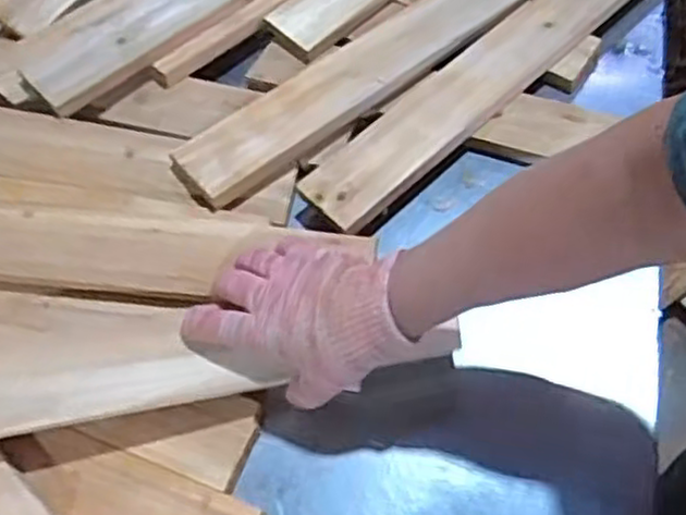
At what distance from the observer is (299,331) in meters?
0.57

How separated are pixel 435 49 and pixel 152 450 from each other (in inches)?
17.70

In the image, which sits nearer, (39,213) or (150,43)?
(39,213)

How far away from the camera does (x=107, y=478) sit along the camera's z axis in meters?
0.64

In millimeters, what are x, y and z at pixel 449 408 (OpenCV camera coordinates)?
(89, 122, 650)

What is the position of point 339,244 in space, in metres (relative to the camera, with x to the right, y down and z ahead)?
(-0.002, -0.013, 0.682)

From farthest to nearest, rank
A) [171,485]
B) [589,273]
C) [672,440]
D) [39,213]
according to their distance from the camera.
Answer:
[672,440]
[39,213]
[171,485]
[589,273]

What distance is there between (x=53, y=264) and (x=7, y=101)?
8.58 inches

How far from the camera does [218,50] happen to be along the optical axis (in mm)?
826

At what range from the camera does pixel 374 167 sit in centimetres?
71.2

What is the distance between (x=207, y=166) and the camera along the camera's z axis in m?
0.72

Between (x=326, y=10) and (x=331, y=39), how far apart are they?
0.04 meters

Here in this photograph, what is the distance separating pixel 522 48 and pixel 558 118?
0.09m

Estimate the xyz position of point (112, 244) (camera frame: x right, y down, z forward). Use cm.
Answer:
(-19.1, -1.5, 68.7)

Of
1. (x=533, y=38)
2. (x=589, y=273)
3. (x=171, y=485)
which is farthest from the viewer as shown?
(x=533, y=38)

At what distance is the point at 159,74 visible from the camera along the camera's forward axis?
801 mm

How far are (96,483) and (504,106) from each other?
48.8 cm

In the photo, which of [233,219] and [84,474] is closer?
[84,474]

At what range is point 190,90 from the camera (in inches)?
31.53

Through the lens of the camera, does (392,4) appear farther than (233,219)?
Yes

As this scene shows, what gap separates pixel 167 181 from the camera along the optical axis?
747 mm

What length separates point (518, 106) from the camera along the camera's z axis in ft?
2.50

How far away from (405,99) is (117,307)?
1.048 ft
